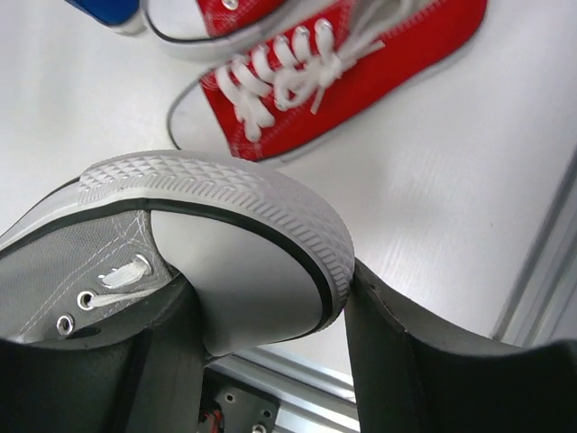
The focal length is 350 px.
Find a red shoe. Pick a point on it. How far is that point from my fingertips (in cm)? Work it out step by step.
Where the fingertips would meet: pixel (279, 267), depth: about 14.9 cm
Red shoe: pixel (275, 99), depth: about 25.0 cm
Ahead = object depth - fingertip depth = 25.0 - 14.9 = 10.1 cm
Right of the fingertips: about -0.5 cm
Down from the fingertips: about -10.5 cm
Distance = sqrt(ahead^2 + right^2 + down^2) = sqrt(10.1^2 + (-0.5)^2 + (-10.5)^2) = 14.6 cm
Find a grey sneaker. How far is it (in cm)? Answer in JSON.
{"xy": [261, 247], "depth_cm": 10.5}
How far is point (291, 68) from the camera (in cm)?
23.4
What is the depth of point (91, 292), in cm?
12.1
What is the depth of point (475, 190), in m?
0.274
